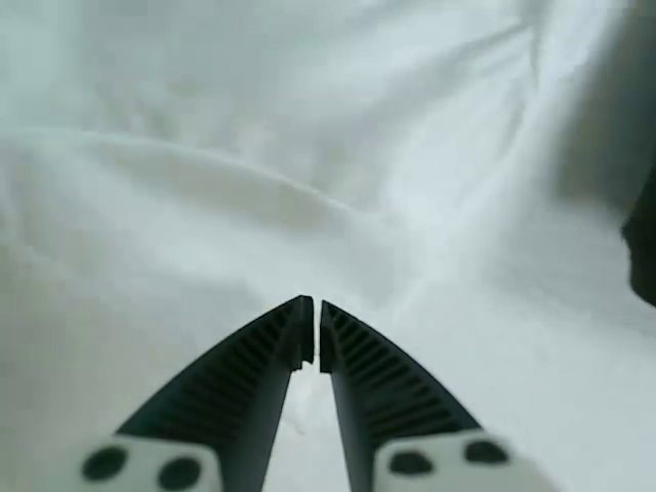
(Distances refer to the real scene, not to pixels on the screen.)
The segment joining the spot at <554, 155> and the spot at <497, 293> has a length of 5 cm.
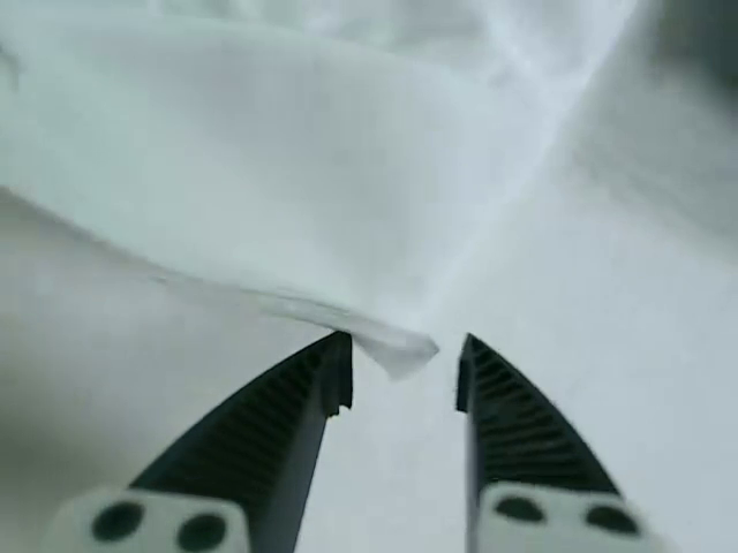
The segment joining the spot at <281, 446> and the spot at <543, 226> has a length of 11 cm.
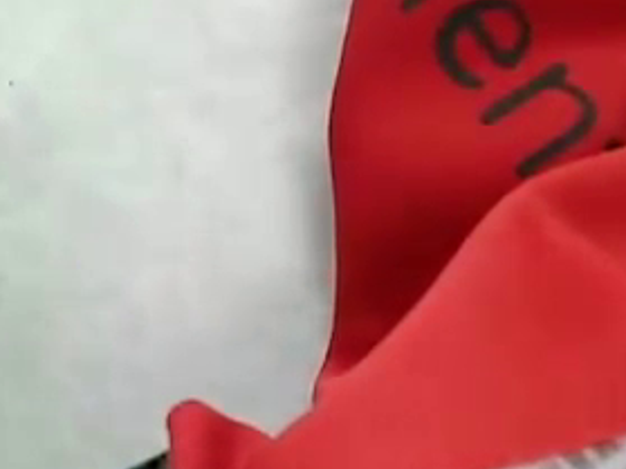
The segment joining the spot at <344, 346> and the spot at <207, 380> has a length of 3 cm.
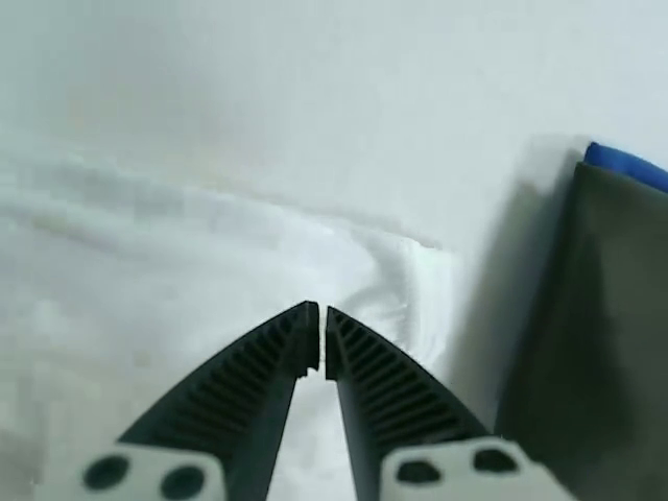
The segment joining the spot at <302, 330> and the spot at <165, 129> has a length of 14 cm.
